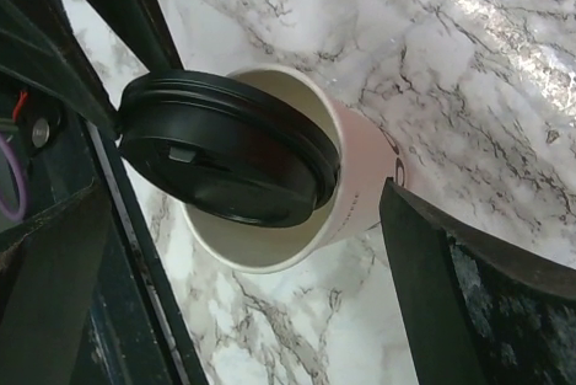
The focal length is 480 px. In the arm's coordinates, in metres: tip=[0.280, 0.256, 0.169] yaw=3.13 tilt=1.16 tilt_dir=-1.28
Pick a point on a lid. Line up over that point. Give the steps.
Lid: pixel (214, 140)
Where the gripper would land: (282, 200)
Gap right in the image ≈ -0.011 m
Gap up in the image ≈ 0.019 m
Image right, in the arm's axes = (cos(yaw), sin(yaw)) = (cos(3.13), sin(3.13)) = (-1.000, 0.012)
Image up, in the arm's axes = (-sin(yaw), cos(yaw)) = (-0.012, -1.000)
Move = gap right × image right + gap up × image up = -0.011 × (-1.000, 0.012) + 0.019 × (-0.012, -1.000) = (0.011, -0.019) m
New position = tip + move = (0.280, 0.256) + (0.011, -0.019) = (0.291, 0.237) m
Distance to move = √(0.011² + (-0.019)²) = 0.022 m
Lined up to begin with (within 0.02 m)? 0.022 ≥ 0.02, so no
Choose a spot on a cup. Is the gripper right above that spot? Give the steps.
Cup: pixel (252, 249)
Where the gripper would land: (282, 200)
Gap right in the image ≈ -0.040 m
Gap up in the image ≈ -0.018 m
Image right, in the arm's axes = (cos(yaw), sin(yaw)) = (cos(3.13), sin(3.13)) = (-1.000, 0.012)
Image up, in the arm's axes = (-sin(yaw), cos(yaw)) = (-0.012, -1.000)
Move = gap right × image right + gap up × image up = -0.040 × (-1.000, 0.012) + (-0.018) × (-0.012, -1.000) = (0.040, 0.018) m
New position = tip + move = (0.280, 0.256) + (0.040, 0.018) = (0.320, 0.274) m
Distance to move = √(0.040² + 0.018²) = 0.044 m
Lined up (within 0.02 m)? 0.044 ≥ 0.02, so no
